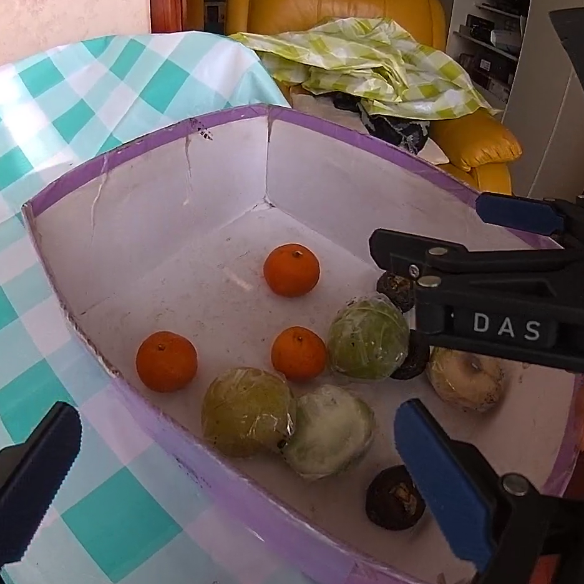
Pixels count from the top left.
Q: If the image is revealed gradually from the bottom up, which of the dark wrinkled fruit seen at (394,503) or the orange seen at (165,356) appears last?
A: The orange.
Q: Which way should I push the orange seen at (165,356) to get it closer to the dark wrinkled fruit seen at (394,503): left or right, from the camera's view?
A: Right.
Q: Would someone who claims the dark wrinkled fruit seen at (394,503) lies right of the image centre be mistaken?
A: No.
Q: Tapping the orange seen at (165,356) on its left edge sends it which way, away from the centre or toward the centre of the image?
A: Toward the centre.
